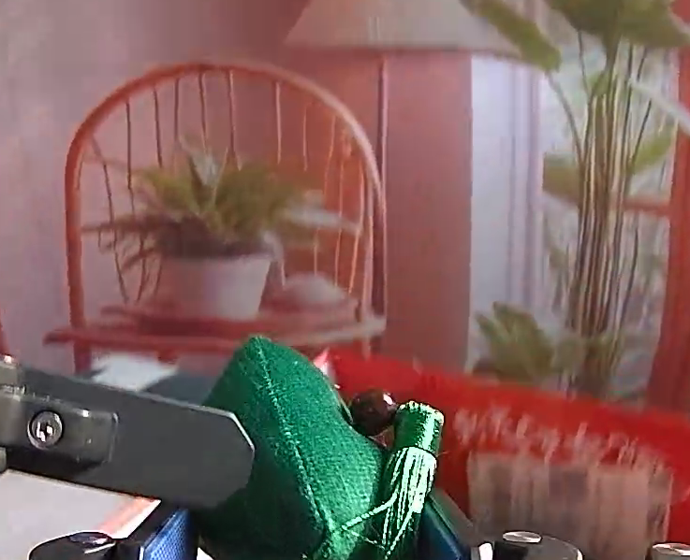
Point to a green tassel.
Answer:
(400,558)

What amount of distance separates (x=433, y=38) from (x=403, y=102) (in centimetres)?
8.7

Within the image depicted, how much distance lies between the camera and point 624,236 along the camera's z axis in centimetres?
88.7

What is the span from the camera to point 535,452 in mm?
402

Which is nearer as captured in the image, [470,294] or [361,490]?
[361,490]

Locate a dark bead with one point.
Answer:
(372, 410)

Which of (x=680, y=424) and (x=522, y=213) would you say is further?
(x=522, y=213)

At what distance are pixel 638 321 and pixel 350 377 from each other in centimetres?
62.6

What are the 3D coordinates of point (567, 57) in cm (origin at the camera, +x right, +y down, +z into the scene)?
(27.8, -28.0, 81.2)

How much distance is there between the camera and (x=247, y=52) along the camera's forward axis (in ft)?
2.649

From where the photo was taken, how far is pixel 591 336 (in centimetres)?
93.3

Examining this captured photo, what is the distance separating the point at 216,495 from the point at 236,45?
76.3 centimetres

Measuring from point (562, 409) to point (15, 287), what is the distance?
773mm

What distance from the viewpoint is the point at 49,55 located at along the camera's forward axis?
0.795 m

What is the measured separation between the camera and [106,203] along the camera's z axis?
0.863 metres

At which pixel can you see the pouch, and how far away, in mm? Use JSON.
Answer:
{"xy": [301, 474], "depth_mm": 124}

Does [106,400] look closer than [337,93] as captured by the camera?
Yes

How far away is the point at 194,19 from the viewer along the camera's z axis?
79.1 cm

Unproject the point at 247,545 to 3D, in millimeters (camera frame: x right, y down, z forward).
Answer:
(-18, 49, 123)

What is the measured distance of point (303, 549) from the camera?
4.60 inches
